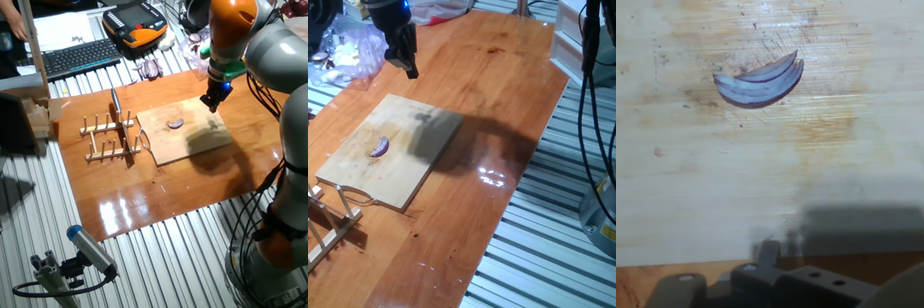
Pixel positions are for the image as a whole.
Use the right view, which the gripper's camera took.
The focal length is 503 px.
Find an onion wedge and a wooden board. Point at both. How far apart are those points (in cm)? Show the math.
Onion wedge: at (760, 85), depth ≈ 40.2 cm
Wooden board: at (883, 53), depth ≈ 40.5 cm
Gap in the image plane ≈ 10.2 cm
Depth gap = 40.5 - 40.2 = 0.3 cm
Distance = √(gap in the image plane² + depth gap²) = √(10.2² + 0.3²) = 10.2 cm
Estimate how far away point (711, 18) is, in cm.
40.6
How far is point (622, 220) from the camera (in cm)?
41.3
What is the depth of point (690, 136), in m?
0.41
